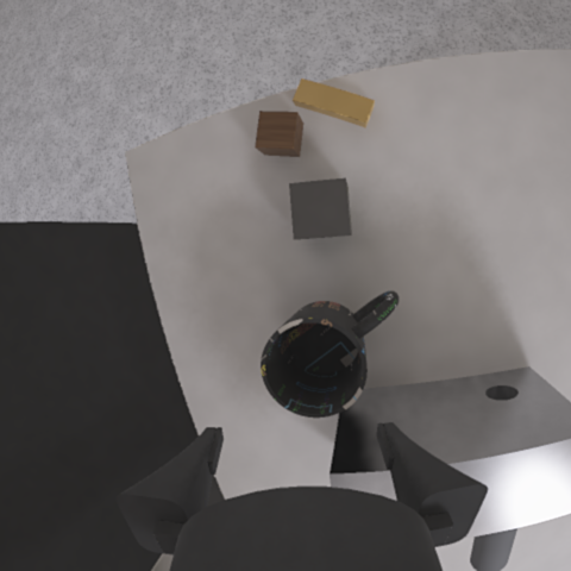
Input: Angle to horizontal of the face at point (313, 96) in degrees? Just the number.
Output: 0
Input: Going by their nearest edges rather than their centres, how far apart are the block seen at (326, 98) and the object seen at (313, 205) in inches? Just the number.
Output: 2.1
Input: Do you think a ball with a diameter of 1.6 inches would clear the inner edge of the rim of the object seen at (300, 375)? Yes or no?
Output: Yes
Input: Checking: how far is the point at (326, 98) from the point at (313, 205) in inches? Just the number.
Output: 3.8
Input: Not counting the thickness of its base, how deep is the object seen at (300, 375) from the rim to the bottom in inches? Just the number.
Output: 2.9
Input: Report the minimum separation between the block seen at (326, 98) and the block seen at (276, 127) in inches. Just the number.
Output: 0.5
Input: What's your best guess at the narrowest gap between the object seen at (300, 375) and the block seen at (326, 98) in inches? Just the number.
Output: 5.3
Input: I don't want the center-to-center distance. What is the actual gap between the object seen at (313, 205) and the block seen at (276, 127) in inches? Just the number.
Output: 1.1
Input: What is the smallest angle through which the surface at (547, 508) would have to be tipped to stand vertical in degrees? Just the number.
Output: 90
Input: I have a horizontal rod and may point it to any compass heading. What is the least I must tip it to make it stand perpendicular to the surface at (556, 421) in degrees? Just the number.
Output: 0
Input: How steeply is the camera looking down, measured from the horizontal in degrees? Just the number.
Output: 76
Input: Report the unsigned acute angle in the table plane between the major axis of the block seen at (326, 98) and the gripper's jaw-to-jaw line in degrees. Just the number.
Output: 22
